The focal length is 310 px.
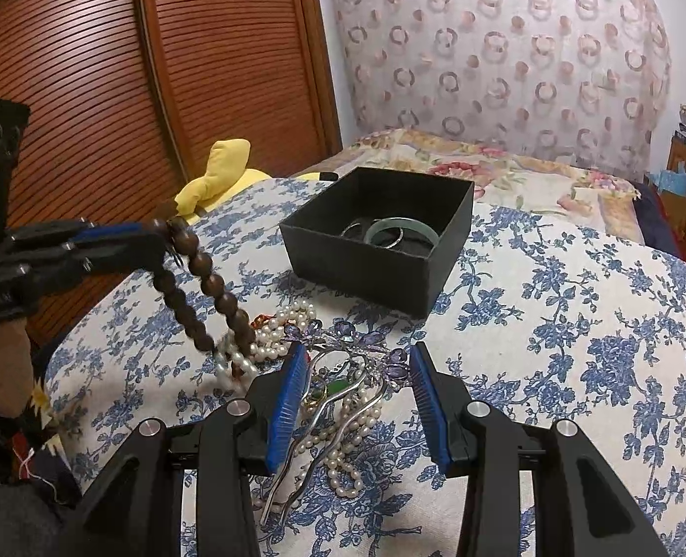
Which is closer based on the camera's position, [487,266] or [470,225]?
[487,266]

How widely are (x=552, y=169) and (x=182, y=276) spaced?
4.388 ft

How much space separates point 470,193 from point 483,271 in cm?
6.8

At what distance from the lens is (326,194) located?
28.2 centimetres

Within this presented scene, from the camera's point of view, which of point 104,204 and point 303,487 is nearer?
point 303,487

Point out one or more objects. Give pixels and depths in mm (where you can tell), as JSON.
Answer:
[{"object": "pearl necklace", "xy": [355, 485]}, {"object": "brown bead strand", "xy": [213, 285]}, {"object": "silver hairpin", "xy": [330, 416], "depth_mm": 172}, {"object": "blue-flowered cloth", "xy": [582, 337], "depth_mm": 170}]

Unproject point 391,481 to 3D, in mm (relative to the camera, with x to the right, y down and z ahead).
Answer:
(25, 109, 135)

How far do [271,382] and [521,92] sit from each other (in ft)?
6.889

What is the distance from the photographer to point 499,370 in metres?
0.171

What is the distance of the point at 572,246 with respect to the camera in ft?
0.796

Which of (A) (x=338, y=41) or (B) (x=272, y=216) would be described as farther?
(A) (x=338, y=41)

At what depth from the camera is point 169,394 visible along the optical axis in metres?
0.198

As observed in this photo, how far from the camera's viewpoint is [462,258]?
260mm

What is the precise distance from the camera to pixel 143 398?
0.197 metres

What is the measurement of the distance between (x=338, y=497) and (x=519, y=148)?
214.8cm

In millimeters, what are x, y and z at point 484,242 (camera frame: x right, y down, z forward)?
(136, -34, 271)

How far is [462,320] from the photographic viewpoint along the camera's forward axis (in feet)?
0.685

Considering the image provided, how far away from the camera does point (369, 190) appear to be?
1.036ft
